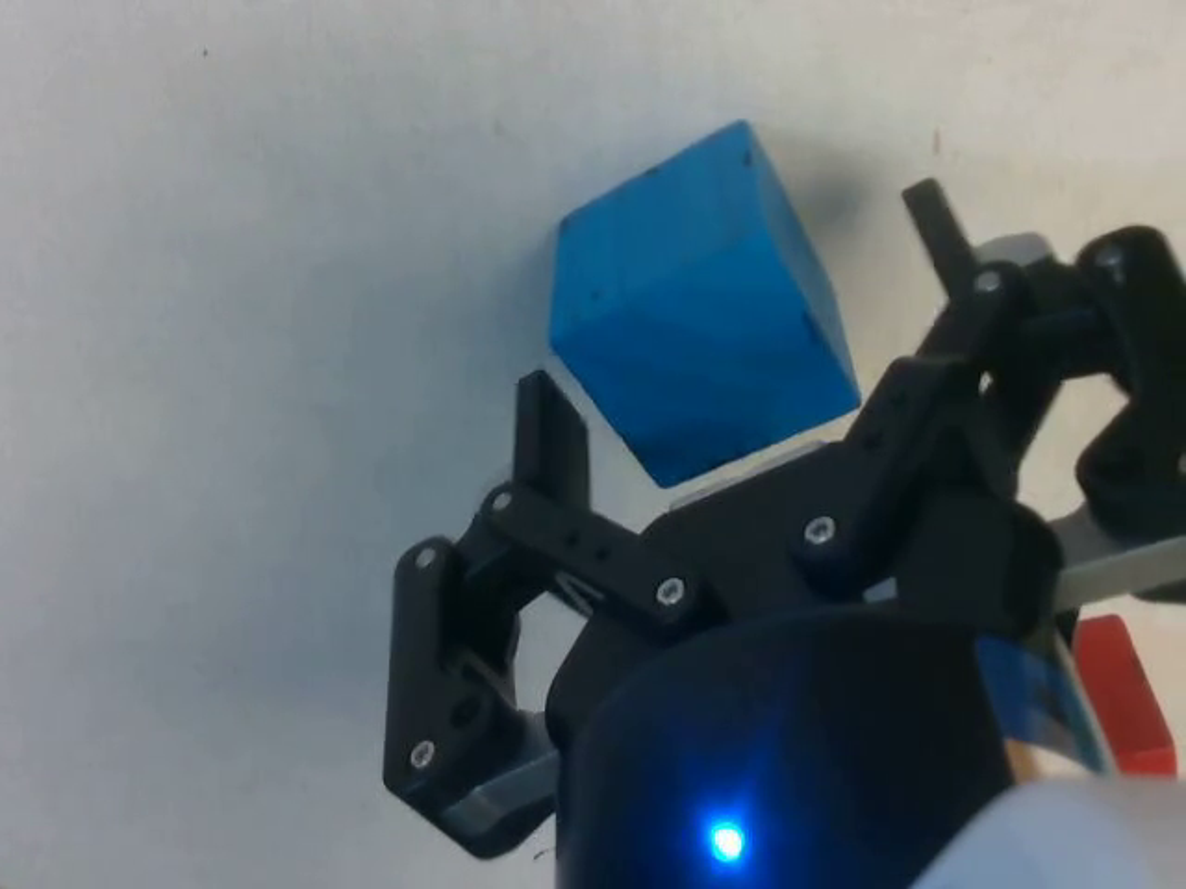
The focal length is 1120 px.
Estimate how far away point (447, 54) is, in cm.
24.4
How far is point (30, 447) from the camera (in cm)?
31.9
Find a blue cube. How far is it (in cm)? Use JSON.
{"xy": [697, 325], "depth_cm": 22.2}
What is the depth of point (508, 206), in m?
0.267
